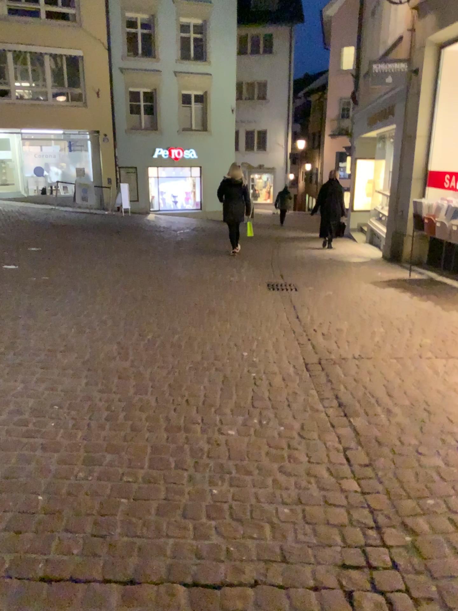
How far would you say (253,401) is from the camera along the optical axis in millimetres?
2967

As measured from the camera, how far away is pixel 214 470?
2.27m

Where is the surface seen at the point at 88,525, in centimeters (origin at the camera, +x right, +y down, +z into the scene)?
(-52, 84, 187)

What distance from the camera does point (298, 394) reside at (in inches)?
122

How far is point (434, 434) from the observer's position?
2613 millimetres

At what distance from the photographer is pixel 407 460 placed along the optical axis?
2396mm

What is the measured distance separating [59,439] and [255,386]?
1229 mm

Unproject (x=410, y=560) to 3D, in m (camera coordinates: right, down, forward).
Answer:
(0.65, 0.93, 1.79)

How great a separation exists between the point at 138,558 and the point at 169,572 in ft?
0.43

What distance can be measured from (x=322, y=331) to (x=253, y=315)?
738mm

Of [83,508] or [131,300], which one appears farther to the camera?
[131,300]

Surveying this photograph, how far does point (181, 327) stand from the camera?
426 centimetres

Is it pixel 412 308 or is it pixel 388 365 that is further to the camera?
pixel 412 308

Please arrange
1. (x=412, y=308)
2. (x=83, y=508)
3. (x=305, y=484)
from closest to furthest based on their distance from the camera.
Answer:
(x=83, y=508)
(x=305, y=484)
(x=412, y=308)

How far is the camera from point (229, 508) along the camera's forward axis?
6.61 feet

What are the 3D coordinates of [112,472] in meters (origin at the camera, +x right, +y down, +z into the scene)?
(-0.51, 0.76, 2.20)

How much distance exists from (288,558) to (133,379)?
5.46ft

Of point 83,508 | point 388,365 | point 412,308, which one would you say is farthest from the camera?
point 412,308

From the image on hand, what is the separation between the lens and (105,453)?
2340mm

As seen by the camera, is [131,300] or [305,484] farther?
[131,300]

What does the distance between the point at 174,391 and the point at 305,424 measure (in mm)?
816

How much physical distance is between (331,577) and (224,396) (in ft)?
4.67

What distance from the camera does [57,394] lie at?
9.58ft
